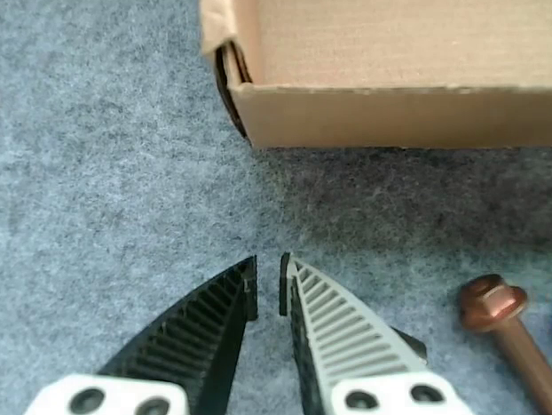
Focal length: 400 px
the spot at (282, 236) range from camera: 13 centimetres
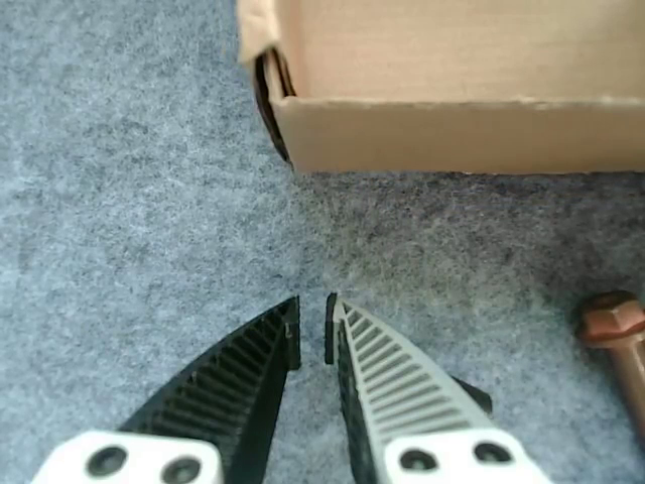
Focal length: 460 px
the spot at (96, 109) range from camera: 13 centimetres
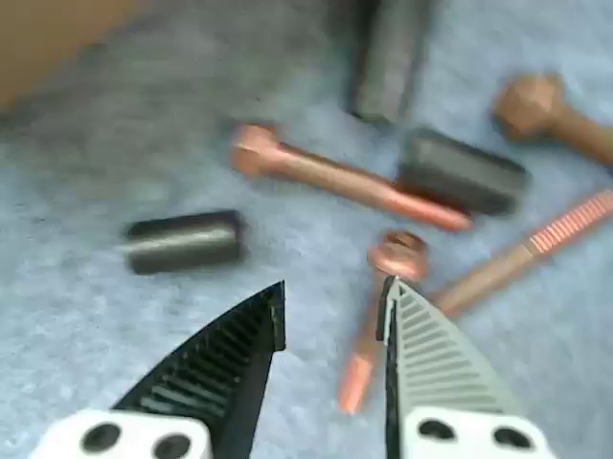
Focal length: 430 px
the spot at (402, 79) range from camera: 12 centimetres
